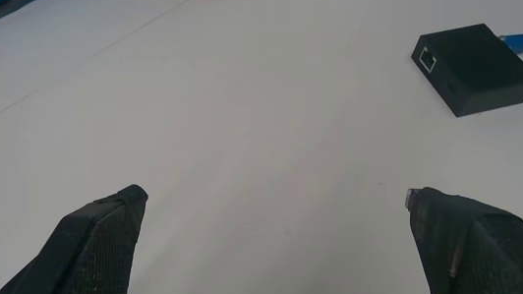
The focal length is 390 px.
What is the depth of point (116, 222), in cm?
8.2
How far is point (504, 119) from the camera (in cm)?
21.5
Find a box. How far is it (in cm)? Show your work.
Position in the image: (476, 67)
Edge pixels: (433, 32), (506, 105)
Size in the image = √((506 - 433)² + (105 - 32)²) = 103 px
Real size ≈ 6.0 cm
Depth = focal length · real size / size in the image = 390 · 6.0 / 103 = 22.7 cm
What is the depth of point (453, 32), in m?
0.235
